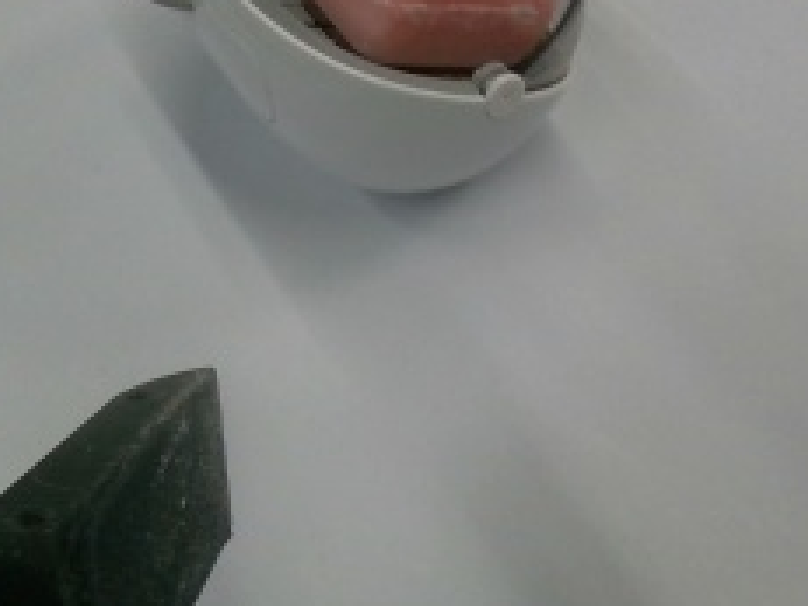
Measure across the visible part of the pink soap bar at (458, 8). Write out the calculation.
Physical size ≈ 5.1 cm
Opposite edges: (323, 8), (554, 8)
Apparent size = 554 − 323 = 231 px
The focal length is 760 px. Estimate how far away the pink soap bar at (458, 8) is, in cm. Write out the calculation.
Distance from the camera = focal length × physical size ÷ apparent size = 760 × 5.1 ÷ 231 = 16.8 cm
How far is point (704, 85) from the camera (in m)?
0.223
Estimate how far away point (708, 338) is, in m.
0.185
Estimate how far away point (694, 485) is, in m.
0.168
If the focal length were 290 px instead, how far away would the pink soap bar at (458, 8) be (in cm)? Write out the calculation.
Distance from the camera = focal length × physical size ÷ apparent size = 290 × 5.1 ÷ 231 = 6.4 cm
